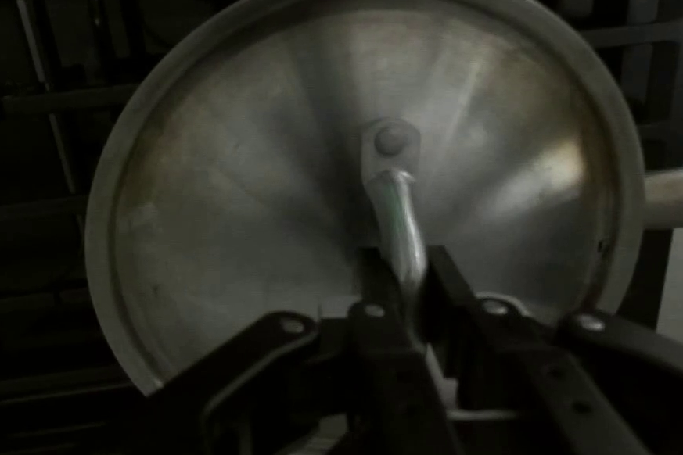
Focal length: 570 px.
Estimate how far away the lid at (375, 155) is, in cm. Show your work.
Real span: about 17.3 cm
Edge pixels: (88, 205), (628, 112)
Span in the image = sqrt((628 - 88)^2 + (205 - 112)^2) = 548 px
Depth = focal length * real span / span in the image = 570 * 17.3 / 548 = 18.0 cm
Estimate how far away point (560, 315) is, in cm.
19.8
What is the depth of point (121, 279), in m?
0.198
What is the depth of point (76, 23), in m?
0.272
